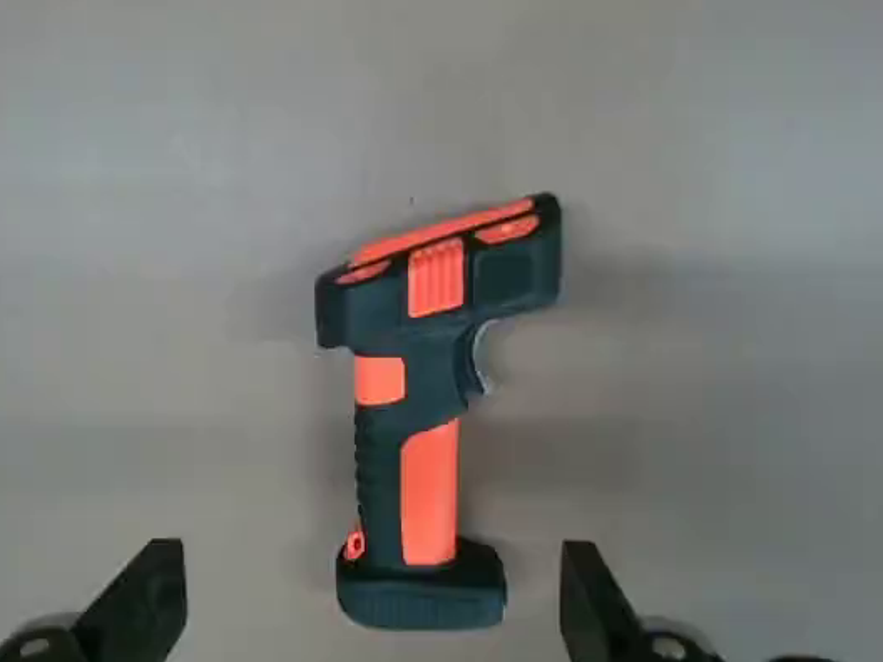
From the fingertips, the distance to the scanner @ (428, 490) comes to 0.118 m.
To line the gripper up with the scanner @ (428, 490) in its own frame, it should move 0.014 m right and 0.027 m down.
